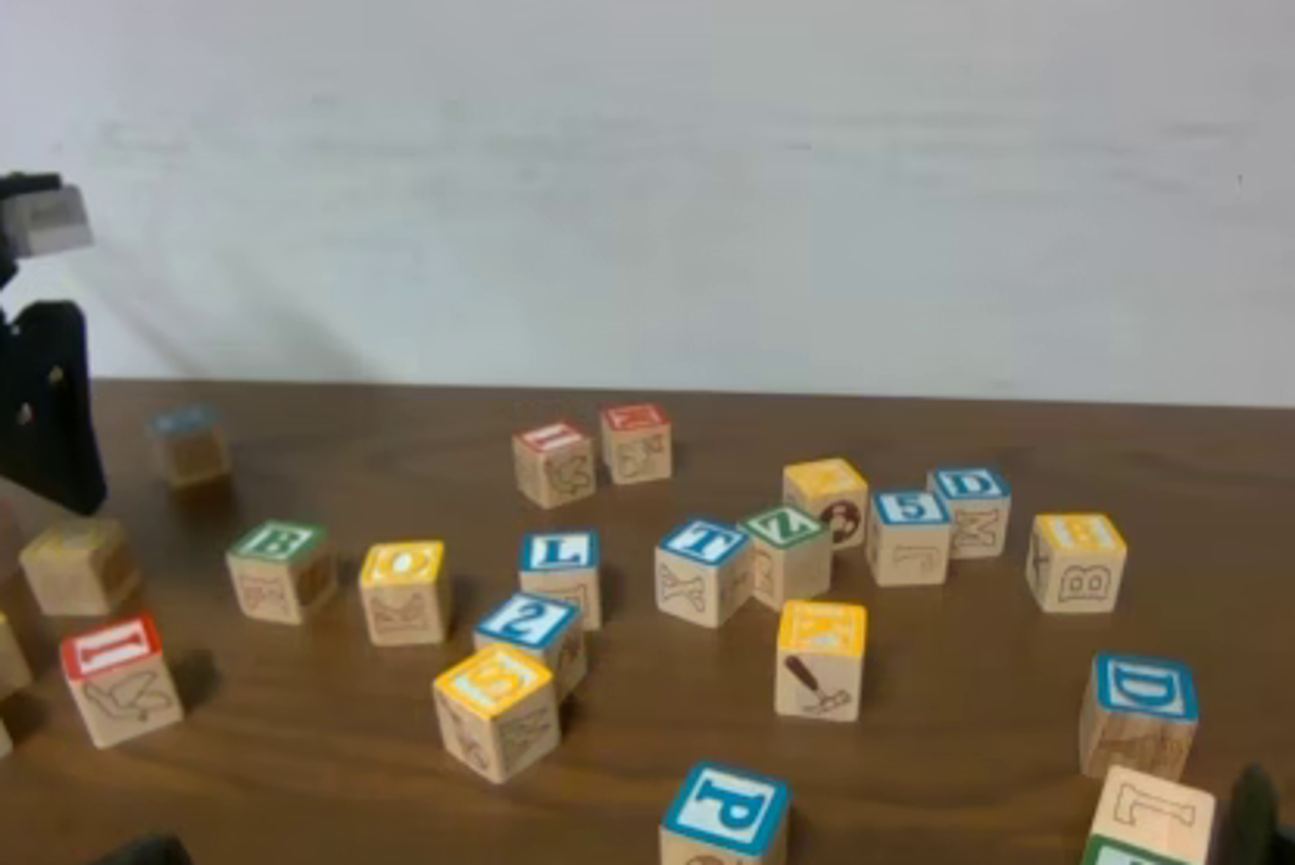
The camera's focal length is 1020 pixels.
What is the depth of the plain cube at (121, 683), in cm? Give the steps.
True span ≈ 3.9 cm
Opposite edges: (102, 629), (140, 732)
Span in the image = sqrt((140 - 102)^2 + (732 - 629)^2) = 110 px
Distance from the camera = focal length * true span / span in the image = 1020 * 3.9 / 110 = 36.2 cm
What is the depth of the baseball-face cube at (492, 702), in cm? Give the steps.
True span ≈ 4.0 cm
Opposite edges: (466, 662), (531, 761)
Span in the image = sqrt((531 - 466)^2 + (761 - 662)^2) = 118 px
Distance from the camera = focal length * true span / span in the image = 1020 * 4.0 / 118 = 34.6 cm
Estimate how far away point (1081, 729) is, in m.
0.347
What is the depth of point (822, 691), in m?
0.357
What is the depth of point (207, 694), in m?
0.381
